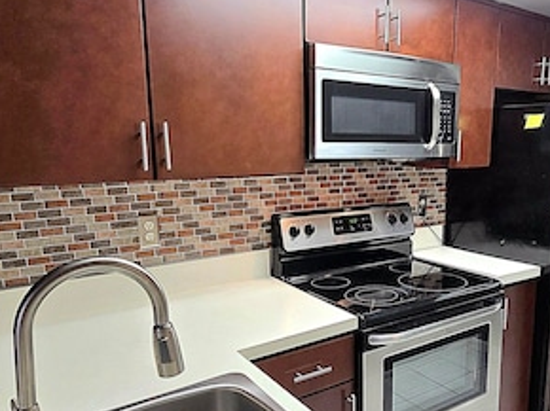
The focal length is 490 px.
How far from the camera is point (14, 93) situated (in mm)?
1543

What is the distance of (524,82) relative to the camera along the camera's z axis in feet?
8.19

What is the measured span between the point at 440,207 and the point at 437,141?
707mm

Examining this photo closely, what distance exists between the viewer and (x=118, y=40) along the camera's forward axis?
163 cm

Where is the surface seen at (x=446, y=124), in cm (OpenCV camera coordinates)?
(80, -37, 213)

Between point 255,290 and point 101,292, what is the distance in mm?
540

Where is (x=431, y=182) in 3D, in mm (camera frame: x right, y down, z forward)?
(898, -125, 2633)

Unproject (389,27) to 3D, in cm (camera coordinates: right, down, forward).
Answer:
(51, -75, 205)

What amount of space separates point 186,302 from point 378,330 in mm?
704

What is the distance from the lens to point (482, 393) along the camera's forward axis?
1979 mm

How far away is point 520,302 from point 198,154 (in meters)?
1.61

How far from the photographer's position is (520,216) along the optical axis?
90.2 inches

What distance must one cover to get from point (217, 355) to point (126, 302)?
0.60m

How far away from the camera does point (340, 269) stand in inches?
86.8

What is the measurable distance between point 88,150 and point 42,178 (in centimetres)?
15

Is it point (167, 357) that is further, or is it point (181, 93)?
point (181, 93)

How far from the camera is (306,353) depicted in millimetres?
1547

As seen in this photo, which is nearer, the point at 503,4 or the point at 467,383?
the point at 467,383

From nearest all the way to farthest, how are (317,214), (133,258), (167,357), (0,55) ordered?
1. (167,357)
2. (0,55)
3. (133,258)
4. (317,214)

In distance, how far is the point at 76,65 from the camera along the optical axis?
1596 mm

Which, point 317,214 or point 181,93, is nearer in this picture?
point 181,93

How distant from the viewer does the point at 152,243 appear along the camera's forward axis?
6.32ft

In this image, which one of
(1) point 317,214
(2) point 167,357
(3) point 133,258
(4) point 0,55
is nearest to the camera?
(2) point 167,357
